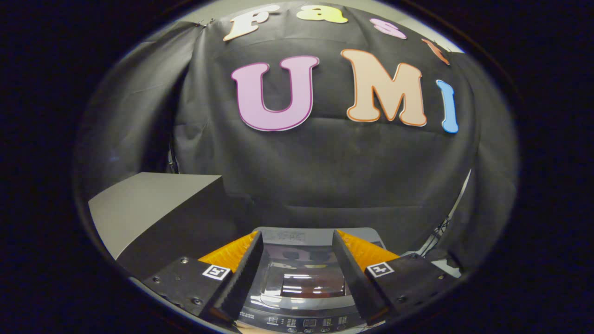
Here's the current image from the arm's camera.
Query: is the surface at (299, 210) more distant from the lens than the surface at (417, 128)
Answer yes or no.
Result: Yes
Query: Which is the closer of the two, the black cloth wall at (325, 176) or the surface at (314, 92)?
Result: The surface at (314, 92)
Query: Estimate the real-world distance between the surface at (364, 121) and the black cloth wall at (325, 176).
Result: 217 millimeters
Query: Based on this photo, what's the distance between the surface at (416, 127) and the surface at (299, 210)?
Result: 502 millimeters
